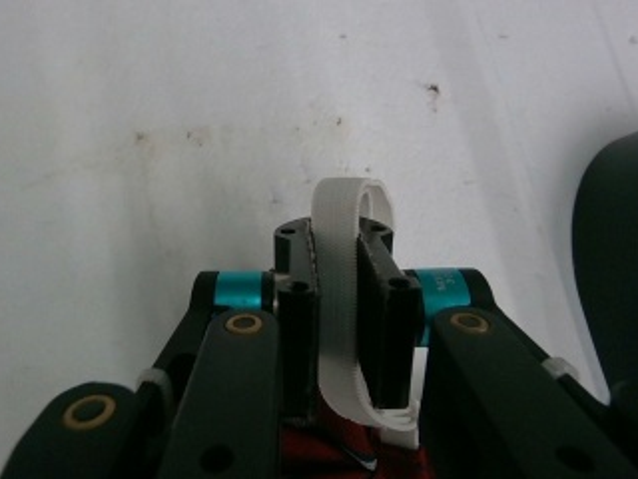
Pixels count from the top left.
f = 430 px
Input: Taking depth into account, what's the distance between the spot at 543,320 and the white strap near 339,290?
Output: roughly 12.3cm
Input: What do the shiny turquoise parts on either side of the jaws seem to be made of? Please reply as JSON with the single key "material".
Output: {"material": "metal"}
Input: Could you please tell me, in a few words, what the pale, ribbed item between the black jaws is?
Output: A white fabric strap
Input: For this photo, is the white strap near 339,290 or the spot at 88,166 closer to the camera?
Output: the white strap near 339,290
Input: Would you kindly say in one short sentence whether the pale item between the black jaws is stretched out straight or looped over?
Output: It is looped over.
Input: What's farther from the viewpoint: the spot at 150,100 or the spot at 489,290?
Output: the spot at 150,100
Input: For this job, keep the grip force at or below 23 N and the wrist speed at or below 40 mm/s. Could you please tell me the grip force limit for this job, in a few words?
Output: 23 N
